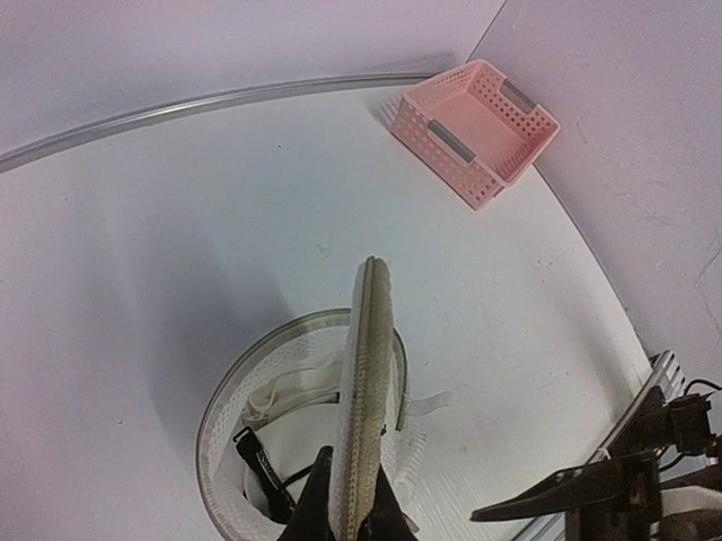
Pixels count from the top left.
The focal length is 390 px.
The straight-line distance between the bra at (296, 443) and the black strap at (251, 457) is 3.9 cm.
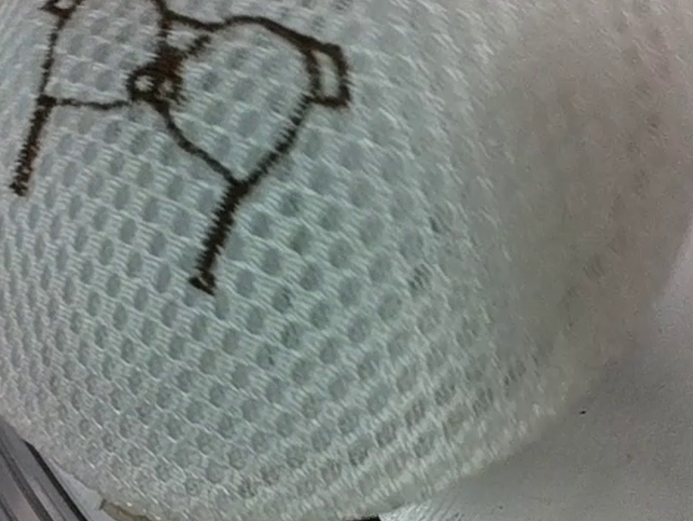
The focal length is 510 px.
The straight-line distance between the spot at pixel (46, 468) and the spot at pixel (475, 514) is 25.6 cm.
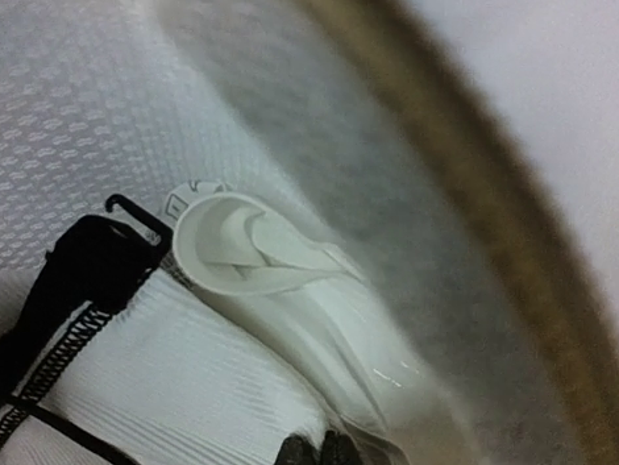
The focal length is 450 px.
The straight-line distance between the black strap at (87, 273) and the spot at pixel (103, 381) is 4.1 cm.
